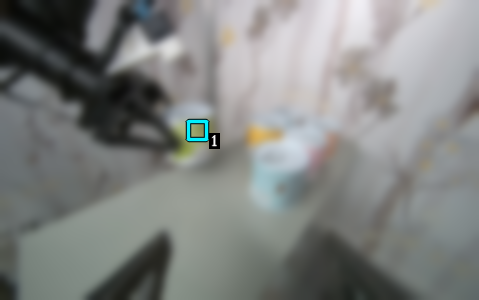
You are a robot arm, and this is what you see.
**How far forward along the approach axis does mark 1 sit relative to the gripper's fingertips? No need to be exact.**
Roughly 150mm.

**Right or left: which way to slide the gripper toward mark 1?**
It's left for mark 1.

